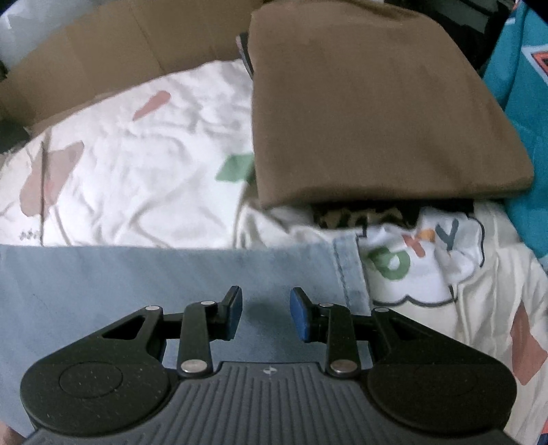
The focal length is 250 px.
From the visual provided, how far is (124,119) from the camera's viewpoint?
0.345m

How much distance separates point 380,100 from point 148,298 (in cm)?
26.5

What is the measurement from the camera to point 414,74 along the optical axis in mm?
194

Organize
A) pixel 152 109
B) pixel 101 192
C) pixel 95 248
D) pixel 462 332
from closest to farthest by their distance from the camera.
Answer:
1. pixel 462 332
2. pixel 95 248
3. pixel 101 192
4. pixel 152 109

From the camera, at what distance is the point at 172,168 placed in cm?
27.3

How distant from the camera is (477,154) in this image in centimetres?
17.4

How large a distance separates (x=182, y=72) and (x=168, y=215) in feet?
1.096

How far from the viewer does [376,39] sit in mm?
203

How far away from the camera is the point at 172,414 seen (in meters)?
0.039

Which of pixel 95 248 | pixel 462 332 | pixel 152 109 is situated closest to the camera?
pixel 462 332

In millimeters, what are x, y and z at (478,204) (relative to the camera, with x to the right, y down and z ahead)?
(214, -30, 207)

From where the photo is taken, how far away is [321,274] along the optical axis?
19.5cm

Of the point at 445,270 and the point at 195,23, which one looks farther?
the point at 195,23

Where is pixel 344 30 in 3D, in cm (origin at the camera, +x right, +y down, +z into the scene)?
(7.2, -22.0, 20.4)

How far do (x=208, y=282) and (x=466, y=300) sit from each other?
222 millimetres

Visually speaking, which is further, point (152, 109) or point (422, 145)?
point (152, 109)

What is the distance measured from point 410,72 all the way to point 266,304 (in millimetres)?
261

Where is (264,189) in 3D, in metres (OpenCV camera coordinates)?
(-0.010, -0.035, 0.202)

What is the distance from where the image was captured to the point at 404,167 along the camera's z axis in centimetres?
18.8

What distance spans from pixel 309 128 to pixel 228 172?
9.7 centimetres

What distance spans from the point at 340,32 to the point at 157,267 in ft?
0.979

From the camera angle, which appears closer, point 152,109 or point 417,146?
point 417,146

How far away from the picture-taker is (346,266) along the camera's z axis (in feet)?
0.594
